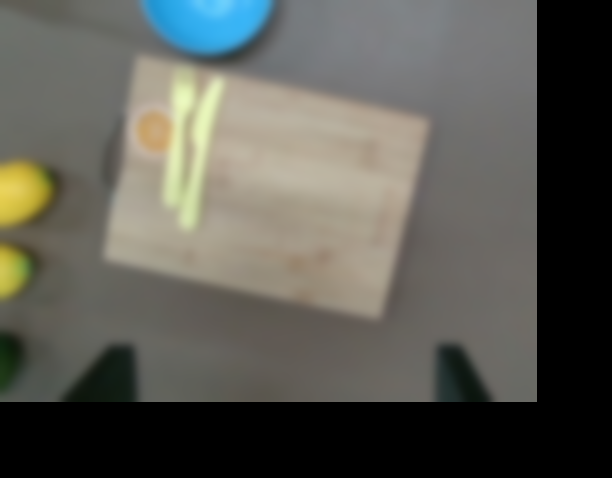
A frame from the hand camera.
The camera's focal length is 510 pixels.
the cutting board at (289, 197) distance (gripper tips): 16 inches
